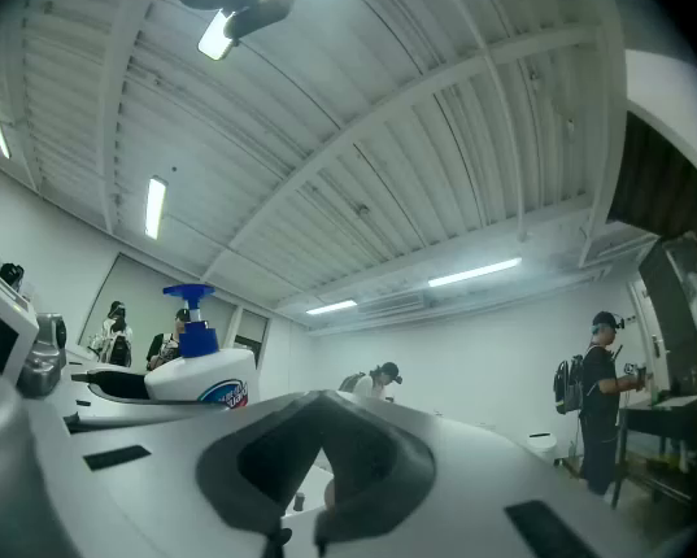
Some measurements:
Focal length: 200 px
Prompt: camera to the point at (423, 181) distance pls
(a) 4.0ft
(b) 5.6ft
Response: (b)

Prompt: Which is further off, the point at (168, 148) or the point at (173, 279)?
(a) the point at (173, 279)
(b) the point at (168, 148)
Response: (a)

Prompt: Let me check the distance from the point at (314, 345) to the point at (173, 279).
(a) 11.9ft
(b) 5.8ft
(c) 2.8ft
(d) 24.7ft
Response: (a)

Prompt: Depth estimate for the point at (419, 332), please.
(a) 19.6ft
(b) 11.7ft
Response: (b)

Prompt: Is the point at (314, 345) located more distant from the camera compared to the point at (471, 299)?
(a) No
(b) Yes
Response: (b)

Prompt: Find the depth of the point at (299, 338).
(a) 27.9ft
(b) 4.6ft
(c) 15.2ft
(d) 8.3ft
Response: (c)

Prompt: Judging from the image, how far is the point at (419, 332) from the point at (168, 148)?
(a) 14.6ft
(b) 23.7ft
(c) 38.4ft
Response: (a)

